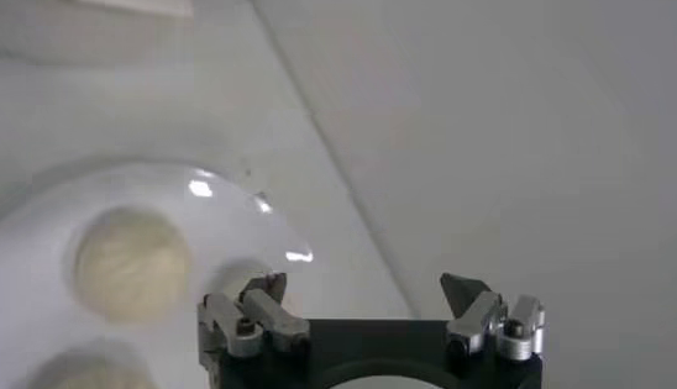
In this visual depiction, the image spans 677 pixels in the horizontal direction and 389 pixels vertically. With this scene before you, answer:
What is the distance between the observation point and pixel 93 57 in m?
0.37

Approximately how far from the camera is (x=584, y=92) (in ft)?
1.33

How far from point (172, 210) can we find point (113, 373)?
134 mm

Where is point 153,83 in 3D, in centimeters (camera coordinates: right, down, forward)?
(-18.7, -11.2, 40.8)

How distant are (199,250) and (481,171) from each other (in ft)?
1.09

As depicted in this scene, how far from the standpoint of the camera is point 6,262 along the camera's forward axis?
257mm

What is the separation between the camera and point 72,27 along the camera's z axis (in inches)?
14.09

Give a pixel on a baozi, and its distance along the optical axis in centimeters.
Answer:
[132,262], 32.1 centimeters

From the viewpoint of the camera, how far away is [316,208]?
19.82 inches

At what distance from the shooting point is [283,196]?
1.545ft

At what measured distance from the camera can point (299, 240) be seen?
17.98 inches

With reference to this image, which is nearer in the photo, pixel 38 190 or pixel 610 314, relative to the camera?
pixel 38 190

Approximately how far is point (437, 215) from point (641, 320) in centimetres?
24.7

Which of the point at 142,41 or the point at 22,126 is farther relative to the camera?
the point at 142,41

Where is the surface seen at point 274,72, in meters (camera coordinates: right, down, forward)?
(-0.087, -0.167, 0.550)

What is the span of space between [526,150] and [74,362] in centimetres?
45.8

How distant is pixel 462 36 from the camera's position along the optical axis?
460 millimetres

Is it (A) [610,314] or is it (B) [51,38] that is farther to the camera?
(A) [610,314]
